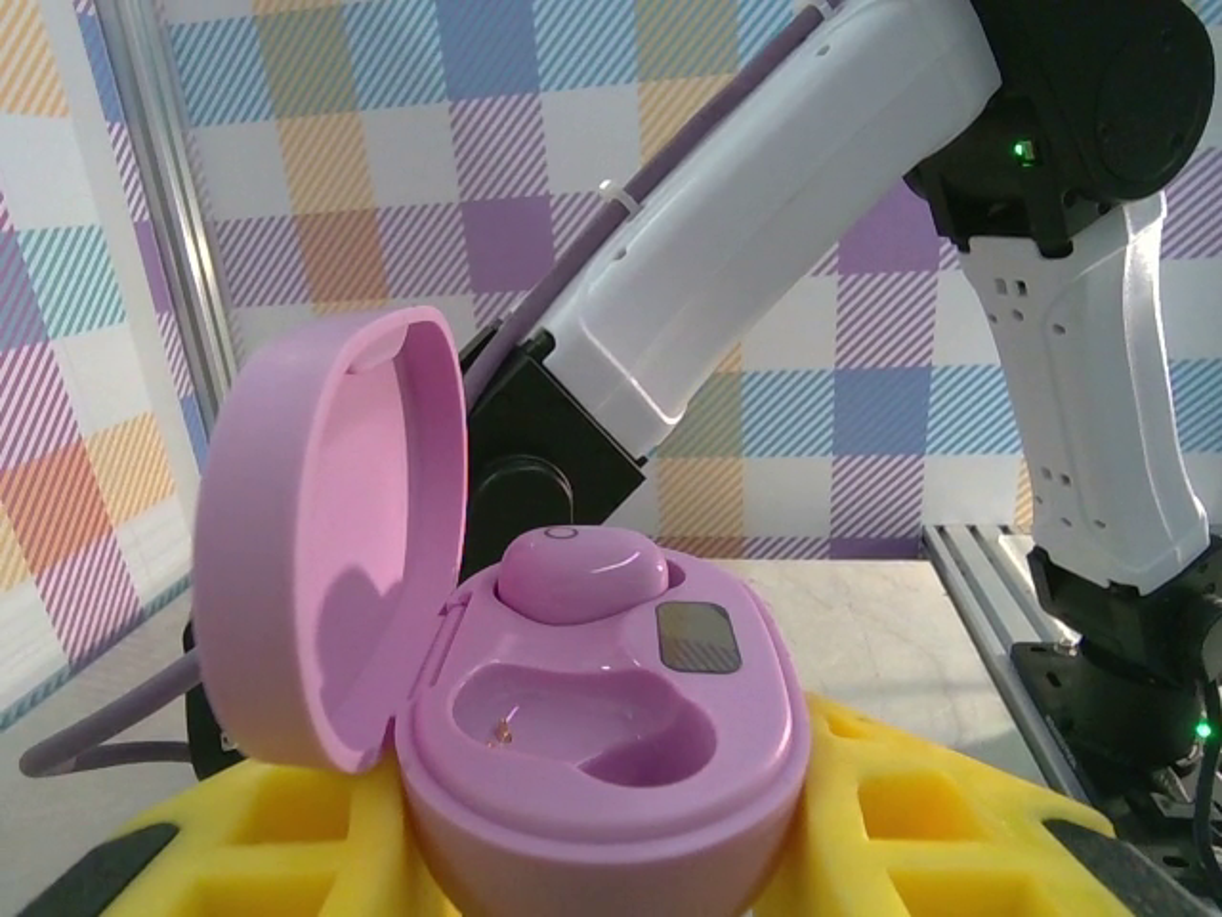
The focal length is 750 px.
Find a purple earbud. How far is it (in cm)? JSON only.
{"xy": [566, 574], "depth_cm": 8.7}
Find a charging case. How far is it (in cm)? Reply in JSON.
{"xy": [608, 765], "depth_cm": 6.8}
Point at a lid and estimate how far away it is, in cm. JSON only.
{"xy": [333, 491], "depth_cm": 7.4}
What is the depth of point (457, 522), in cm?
9.9
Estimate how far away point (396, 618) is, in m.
0.087
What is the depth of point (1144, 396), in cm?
32.5
